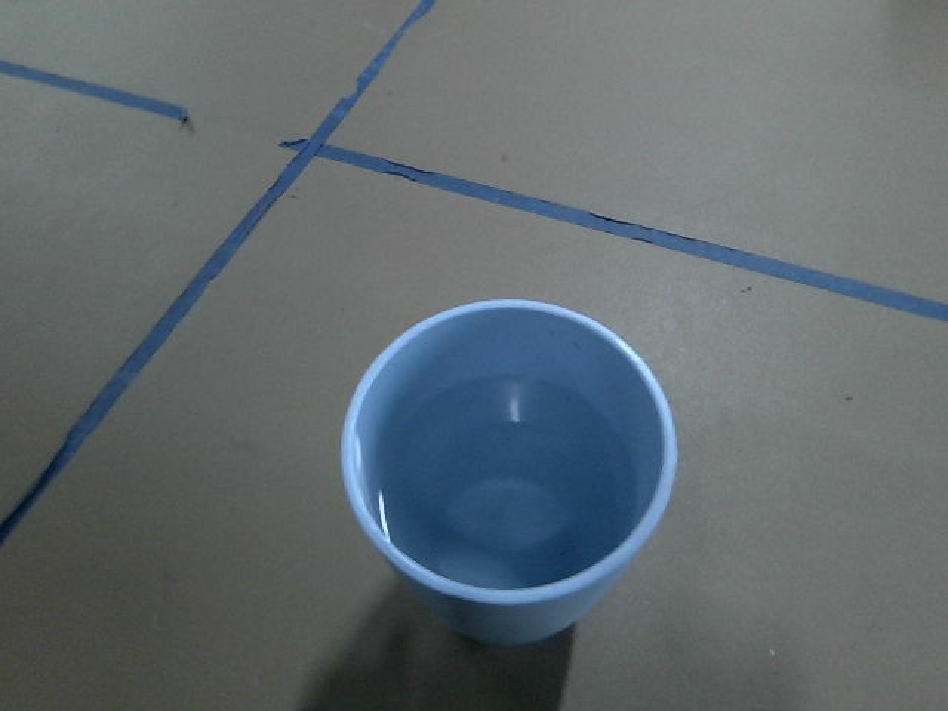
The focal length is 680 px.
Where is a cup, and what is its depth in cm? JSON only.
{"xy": [511, 455], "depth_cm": 23.5}
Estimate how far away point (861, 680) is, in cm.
22.3
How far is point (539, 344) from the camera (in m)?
0.189
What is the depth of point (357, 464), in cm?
15.9
